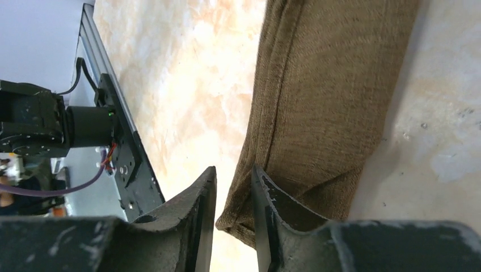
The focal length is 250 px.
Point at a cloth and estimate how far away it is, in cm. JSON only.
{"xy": [333, 43], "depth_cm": 13.4}
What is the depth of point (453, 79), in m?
0.104
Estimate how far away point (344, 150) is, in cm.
13.4
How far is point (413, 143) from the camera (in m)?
0.115
